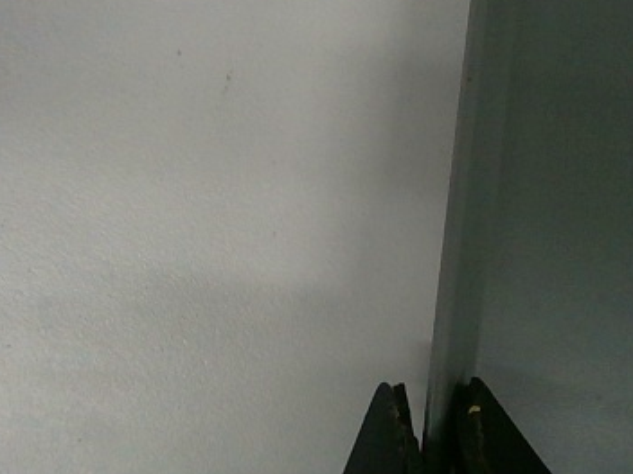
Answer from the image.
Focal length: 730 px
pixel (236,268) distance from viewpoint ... 115 mm
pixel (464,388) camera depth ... 88 mm
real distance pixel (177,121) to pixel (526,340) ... 64 mm
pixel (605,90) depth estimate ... 109 mm
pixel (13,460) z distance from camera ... 113 mm
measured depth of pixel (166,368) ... 114 mm
